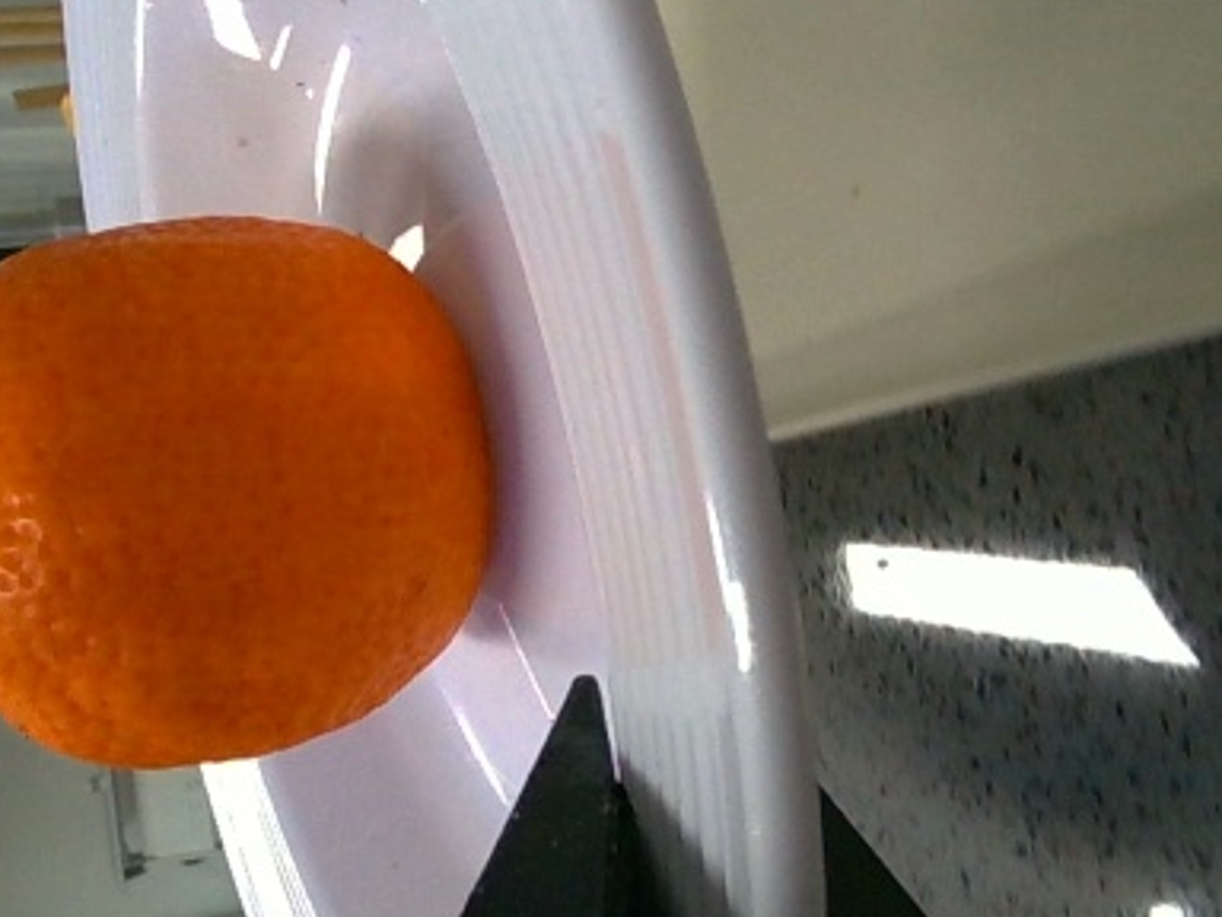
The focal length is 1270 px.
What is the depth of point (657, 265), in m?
0.06
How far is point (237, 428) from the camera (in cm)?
13.5
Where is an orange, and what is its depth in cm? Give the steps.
Pixel: (202, 479)
Edges: (162, 225), (237, 755)
Apparent size = √((237 − 162)² + (755 − 225)²) = 535 px
True size ≈ 6.1 cm
Depth = focal length × true size / apparent size = 1270 × 6.1 / 535 = 14.5 cm
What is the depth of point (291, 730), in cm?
14.6
